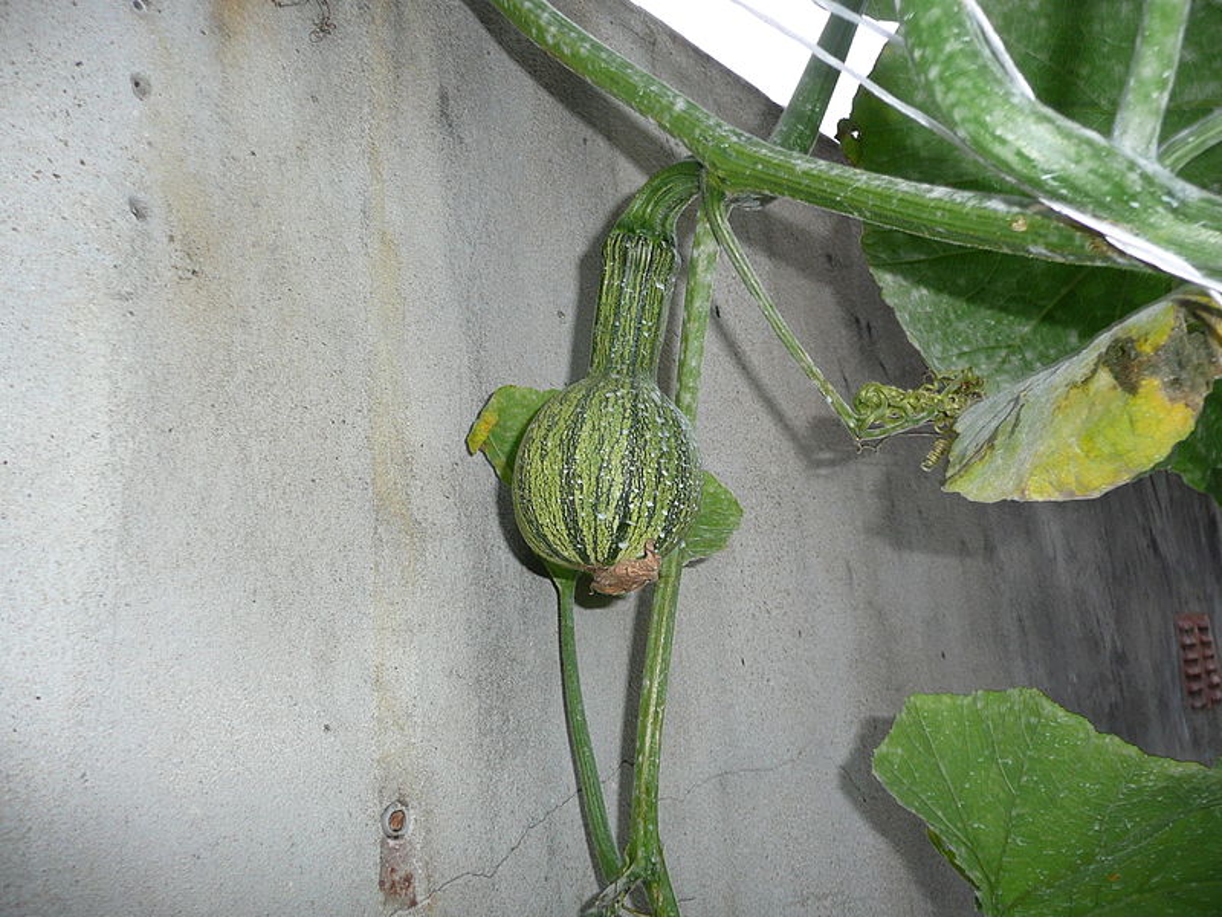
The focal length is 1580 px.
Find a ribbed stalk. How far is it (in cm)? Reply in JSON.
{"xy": [631, 303], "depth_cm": 83.1}
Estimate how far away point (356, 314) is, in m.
0.86
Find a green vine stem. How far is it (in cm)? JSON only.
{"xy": [581, 737], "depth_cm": 86.9}
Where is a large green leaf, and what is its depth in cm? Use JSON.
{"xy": [507, 440], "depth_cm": 89.1}
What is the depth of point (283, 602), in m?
0.79
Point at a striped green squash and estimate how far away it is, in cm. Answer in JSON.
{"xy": [611, 440], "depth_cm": 78.9}
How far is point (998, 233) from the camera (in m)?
0.66
